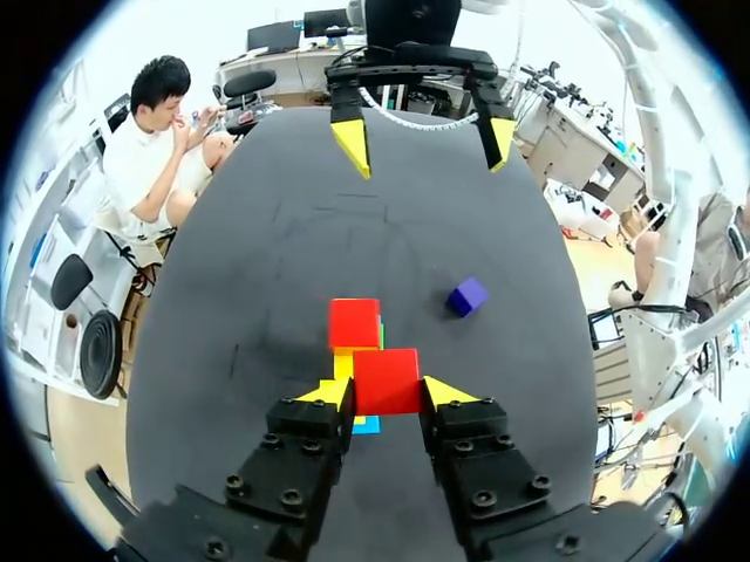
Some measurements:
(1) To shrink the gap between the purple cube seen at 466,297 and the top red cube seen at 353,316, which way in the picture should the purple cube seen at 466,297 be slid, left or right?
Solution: left
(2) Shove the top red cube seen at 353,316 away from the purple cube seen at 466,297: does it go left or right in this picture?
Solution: left
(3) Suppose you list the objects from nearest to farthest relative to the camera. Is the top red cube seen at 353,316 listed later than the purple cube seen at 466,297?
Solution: no
